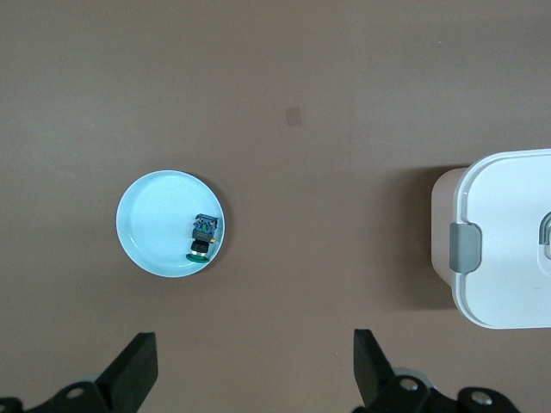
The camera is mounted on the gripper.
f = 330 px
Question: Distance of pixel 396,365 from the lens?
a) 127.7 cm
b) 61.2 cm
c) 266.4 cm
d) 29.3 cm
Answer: b

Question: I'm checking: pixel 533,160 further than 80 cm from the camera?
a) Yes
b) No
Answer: b

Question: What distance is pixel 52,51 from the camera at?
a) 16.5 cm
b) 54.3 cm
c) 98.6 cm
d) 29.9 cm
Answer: b

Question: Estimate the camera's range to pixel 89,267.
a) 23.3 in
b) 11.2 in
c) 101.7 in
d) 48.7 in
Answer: a

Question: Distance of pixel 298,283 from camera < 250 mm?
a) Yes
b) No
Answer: b

